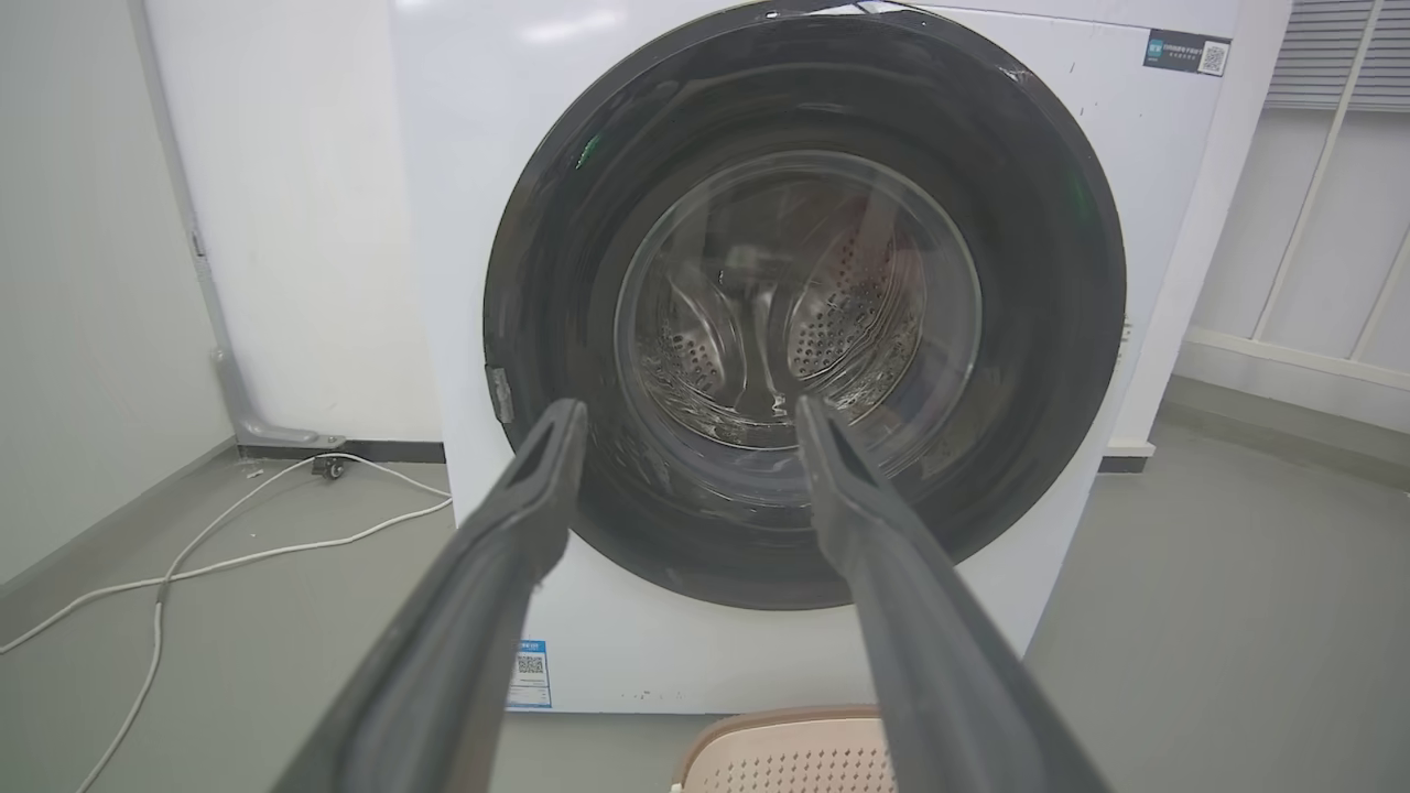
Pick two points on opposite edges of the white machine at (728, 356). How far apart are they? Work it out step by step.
Actual size ≈ 55.3 cm
Edges: (433, 356), (1118, 356)
Size in pixels = 1118 − 433 = 685 px
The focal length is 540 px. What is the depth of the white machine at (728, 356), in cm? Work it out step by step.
Depth = focal length × actual size ÷ size in pixels = 540 × 55.3 ÷ 685 = 43.6 cm
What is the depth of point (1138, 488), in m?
1.168
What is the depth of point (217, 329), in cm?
103.7
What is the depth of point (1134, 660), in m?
0.748
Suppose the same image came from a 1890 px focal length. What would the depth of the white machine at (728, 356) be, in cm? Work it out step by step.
Depth = focal length × actual size ÷ size in pixels = 1890 × 55.3 ÷ 685 = 152.6 cm
